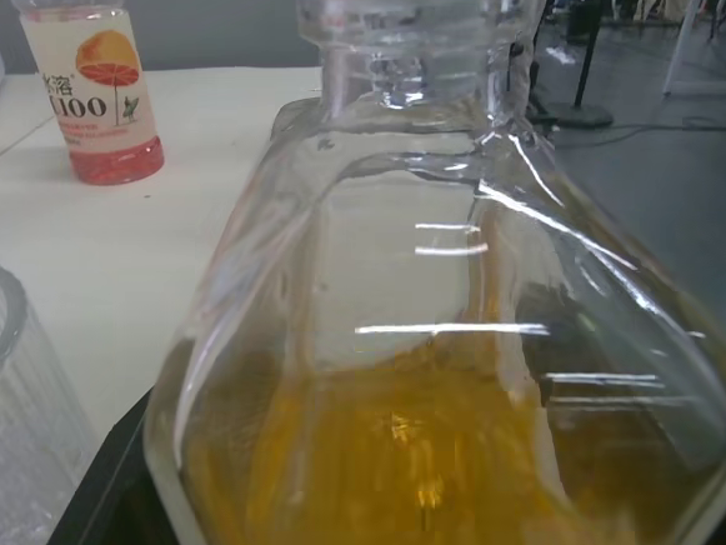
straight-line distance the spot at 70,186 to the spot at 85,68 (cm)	8
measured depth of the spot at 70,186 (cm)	34
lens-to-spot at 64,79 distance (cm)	31
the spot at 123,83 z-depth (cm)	32
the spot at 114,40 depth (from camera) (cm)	31
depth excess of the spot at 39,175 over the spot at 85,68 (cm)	5
